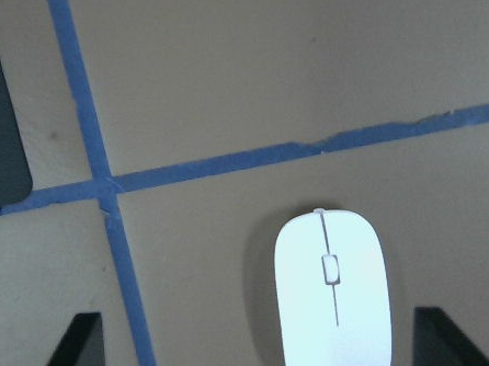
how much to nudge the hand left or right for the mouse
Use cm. right: 4.8 cm
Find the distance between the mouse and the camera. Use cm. 26.7 cm
